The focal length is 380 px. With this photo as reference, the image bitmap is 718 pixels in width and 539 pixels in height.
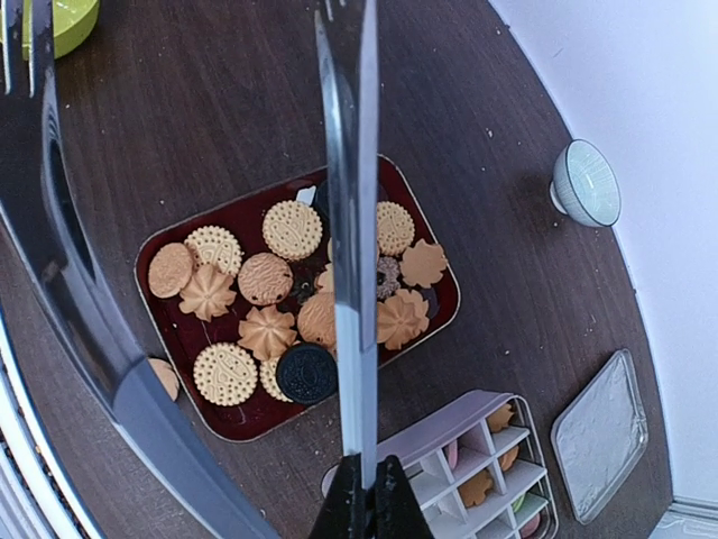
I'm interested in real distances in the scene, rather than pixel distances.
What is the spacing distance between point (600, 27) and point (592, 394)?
504 mm

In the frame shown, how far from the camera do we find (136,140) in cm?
27.3

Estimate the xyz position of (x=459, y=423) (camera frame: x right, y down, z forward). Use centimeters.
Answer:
(7.7, 12.7, 28.4)

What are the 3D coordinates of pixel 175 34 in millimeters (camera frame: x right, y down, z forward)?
(-190, -233, 300)

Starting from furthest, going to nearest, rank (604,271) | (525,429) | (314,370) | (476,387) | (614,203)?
(604,271)
(614,203)
(476,387)
(525,429)
(314,370)

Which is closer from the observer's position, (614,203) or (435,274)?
(435,274)

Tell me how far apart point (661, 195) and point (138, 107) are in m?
0.64

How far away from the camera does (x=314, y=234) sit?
301 millimetres

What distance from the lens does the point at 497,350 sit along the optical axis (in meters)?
0.36

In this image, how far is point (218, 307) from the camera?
0.26 m

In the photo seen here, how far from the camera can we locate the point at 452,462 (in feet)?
0.90

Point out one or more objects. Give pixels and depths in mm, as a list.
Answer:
- pale ribbed bowl [586,183]: 433 mm
- dark red rectangular tray [181,338]: 259 mm
- flat grey lid [600,431]: 403 mm

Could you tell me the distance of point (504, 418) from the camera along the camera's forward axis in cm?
31.4

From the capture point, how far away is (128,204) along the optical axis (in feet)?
0.86

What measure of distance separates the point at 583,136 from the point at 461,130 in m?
0.26

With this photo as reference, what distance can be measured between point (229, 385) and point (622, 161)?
22.64 inches

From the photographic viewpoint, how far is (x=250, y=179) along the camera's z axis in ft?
1.00

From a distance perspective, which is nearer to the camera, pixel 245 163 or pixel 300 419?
pixel 300 419
